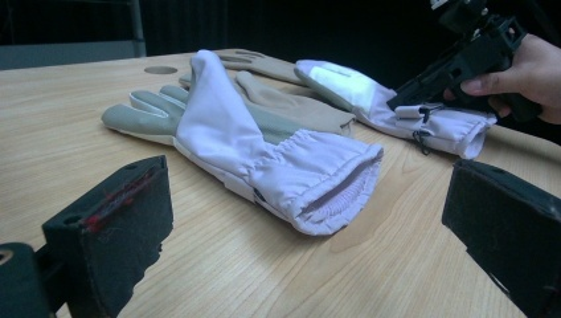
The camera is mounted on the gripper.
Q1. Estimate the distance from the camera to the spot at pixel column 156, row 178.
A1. 8.0 centimeters.

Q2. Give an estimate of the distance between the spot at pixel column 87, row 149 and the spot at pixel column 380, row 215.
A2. 24.0 centimeters.

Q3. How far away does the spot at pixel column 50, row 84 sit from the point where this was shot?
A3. 35.5 centimeters.

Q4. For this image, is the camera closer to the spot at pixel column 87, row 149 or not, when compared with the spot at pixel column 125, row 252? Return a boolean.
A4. False

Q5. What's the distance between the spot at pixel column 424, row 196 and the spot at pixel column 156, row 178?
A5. 21.5 centimeters.

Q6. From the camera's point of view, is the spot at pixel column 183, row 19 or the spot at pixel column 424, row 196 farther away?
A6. The spot at pixel column 183, row 19.

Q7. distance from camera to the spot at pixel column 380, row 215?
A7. 20.6 centimeters.

